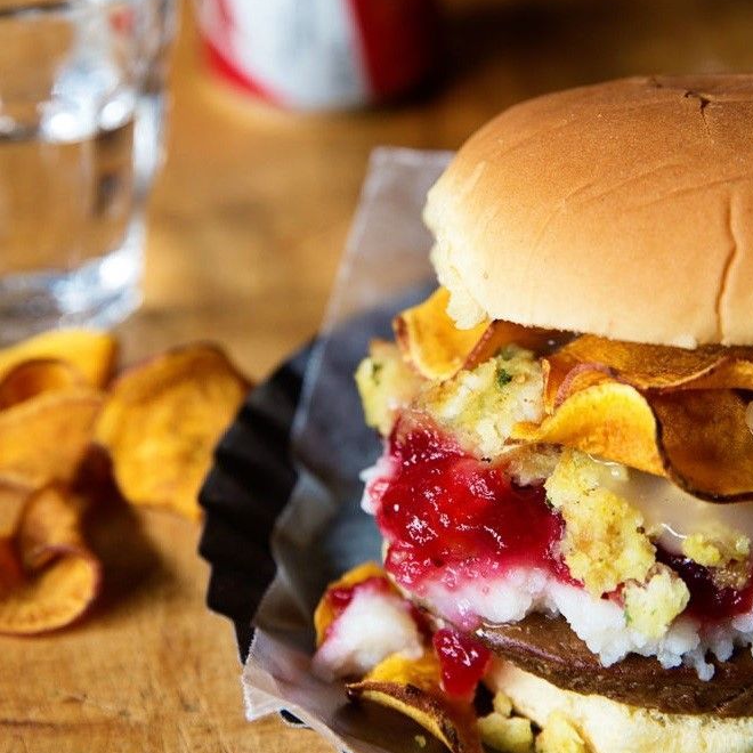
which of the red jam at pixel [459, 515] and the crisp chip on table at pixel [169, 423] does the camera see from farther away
the crisp chip on table
